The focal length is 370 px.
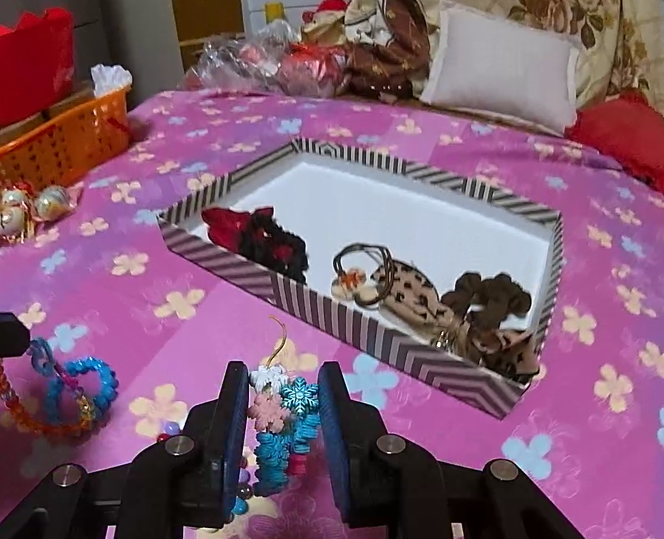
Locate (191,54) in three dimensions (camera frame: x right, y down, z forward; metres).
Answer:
(-0.536, -0.889, 1.261)

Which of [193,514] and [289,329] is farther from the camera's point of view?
[289,329]

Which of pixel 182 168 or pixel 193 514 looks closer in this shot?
pixel 193 514

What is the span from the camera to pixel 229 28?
1145mm

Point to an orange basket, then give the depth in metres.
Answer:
(60, 146), 0.449 metres

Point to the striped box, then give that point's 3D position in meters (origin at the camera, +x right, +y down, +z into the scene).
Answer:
(333, 310), at (0.001, 0.025, 0.233)

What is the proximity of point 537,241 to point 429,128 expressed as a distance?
318mm

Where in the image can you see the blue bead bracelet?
(91, 382)

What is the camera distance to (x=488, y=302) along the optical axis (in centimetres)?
24.2

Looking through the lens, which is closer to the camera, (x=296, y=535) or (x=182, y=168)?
(x=296, y=535)

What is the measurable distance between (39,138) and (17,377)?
387mm

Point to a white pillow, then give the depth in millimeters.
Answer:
[503,68], 769 millimeters

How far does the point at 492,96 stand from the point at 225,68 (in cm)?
66.7

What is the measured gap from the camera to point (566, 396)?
210 millimetres

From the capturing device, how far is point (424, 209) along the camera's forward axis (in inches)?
15.04

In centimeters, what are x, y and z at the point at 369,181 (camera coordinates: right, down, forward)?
(4.6, -10.2, 42.7)

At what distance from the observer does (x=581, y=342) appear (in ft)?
0.803

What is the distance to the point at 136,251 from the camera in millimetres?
337

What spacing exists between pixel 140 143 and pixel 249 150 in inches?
9.59

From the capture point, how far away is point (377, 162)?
41.3 centimetres

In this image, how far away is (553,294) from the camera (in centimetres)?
23.6
